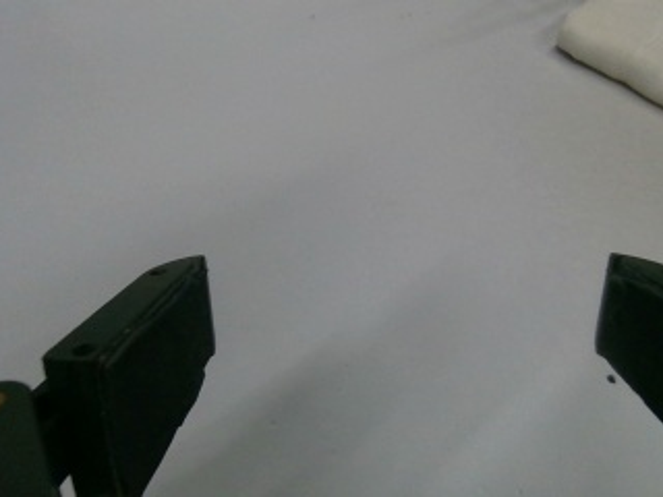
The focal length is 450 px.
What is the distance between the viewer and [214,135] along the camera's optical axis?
206 mm

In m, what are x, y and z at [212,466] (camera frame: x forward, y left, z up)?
(0.124, 0.032, -0.060)

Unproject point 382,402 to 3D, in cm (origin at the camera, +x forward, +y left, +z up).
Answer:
(13.7, -1.6, -4.7)

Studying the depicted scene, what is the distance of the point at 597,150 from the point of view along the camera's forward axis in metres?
0.22

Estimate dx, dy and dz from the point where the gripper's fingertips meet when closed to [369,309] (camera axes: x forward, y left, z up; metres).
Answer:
(0.043, 0.003, -0.014)

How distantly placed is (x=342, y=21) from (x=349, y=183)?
138mm

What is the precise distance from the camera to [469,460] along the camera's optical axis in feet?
0.42

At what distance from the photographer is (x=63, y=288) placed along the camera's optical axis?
15.6cm

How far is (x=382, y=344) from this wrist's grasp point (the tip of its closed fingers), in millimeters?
43

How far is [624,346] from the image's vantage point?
8.2 cm

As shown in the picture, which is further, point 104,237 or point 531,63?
point 531,63

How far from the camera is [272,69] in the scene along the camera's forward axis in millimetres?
240

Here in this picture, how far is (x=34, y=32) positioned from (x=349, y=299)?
23.0cm

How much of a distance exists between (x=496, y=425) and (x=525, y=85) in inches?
7.57

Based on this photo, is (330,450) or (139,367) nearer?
(139,367)

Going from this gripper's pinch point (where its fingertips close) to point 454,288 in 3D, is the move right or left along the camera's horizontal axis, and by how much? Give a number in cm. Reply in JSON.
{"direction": "right", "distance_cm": 2.9}

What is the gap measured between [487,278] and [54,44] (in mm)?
247

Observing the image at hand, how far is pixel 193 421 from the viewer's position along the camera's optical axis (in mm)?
131

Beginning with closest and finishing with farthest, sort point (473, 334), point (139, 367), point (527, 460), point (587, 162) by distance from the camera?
point (139, 367), point (527, 460), point (473, 334), point (587, 162)

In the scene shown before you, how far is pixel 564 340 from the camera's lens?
152 millimetres

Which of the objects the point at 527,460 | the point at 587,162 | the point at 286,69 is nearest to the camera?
the point at 527,460

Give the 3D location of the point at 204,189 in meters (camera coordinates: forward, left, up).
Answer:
(0.186, 0.051, 0.024)

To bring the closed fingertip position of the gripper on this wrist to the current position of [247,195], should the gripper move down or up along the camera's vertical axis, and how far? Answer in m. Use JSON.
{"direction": "up", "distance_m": 0.029}

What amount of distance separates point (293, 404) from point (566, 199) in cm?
14.7

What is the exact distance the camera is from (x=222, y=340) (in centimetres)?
14.7

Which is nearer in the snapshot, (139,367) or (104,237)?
(139,367)

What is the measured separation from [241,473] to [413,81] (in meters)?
0.20
